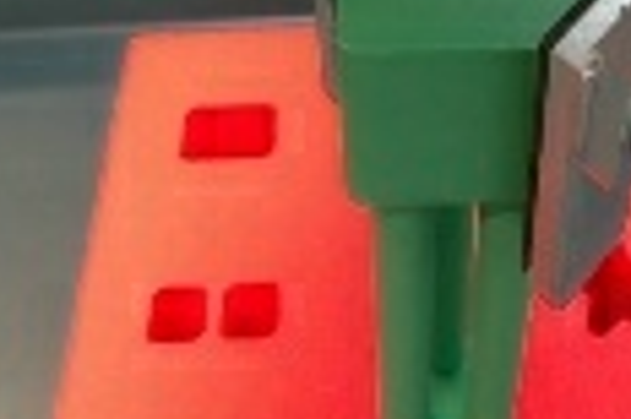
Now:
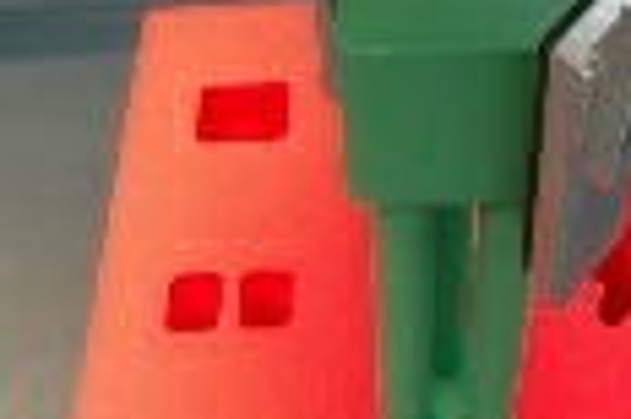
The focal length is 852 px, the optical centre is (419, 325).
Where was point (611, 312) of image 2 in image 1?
[600, 323]
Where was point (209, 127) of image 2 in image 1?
[194, 146]
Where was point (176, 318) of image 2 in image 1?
[159, 330]
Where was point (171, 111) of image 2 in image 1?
[155, 131]
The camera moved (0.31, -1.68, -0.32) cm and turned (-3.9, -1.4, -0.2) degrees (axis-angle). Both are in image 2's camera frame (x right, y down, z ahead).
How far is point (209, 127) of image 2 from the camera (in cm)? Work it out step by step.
Match in image 1: (194, 146)
Lens distortion: small, but non-square pixels can throw off triangulation
Depth by eye ≈ 34.4 cm
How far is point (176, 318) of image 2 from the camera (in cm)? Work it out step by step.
Match in image 1: (159, 330)
Lens distortion: small
Corrected for the turn = (159, 330) rotated by (3.9, 1.4, 0.2) degrees = (181, 271)
Parallax in y = 271 - 318 = -47 px
Pixels from centre = 271 - 325 = -54 px
Depth = (focal length × move down - pixels from centre × move ahead) / parallax = (852 × (-1.68) - (-54) × (-0.32)) / (-47) = (-1431.36 - 17.28) / (-47) = -1448.64 / (-47) = 30.8 cm
